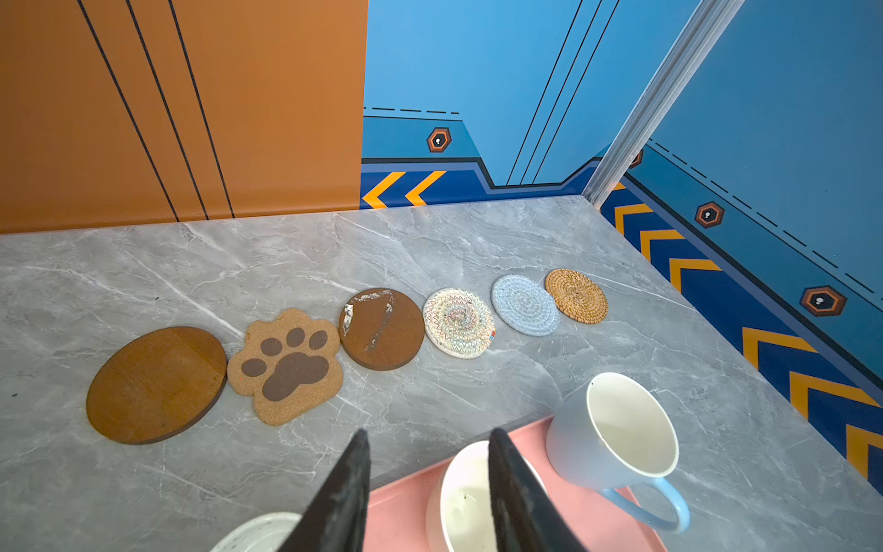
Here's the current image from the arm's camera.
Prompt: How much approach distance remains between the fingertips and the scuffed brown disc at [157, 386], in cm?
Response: 16.3

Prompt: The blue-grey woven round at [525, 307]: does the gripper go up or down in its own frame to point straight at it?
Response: down

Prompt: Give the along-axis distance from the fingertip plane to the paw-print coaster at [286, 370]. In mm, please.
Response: 197

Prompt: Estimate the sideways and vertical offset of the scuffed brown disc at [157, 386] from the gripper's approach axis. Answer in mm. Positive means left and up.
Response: [+261, -140]

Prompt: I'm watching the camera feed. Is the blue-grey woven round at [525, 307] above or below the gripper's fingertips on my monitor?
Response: above

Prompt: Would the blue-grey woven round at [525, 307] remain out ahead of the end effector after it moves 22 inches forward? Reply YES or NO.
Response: NO

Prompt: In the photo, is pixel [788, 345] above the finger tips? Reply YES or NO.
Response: YES

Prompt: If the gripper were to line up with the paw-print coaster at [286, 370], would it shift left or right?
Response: left

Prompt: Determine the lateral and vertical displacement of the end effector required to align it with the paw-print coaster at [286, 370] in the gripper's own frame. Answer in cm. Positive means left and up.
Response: [+15.4, -15.5]

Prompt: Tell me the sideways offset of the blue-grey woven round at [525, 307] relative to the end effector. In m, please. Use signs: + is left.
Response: -0.150

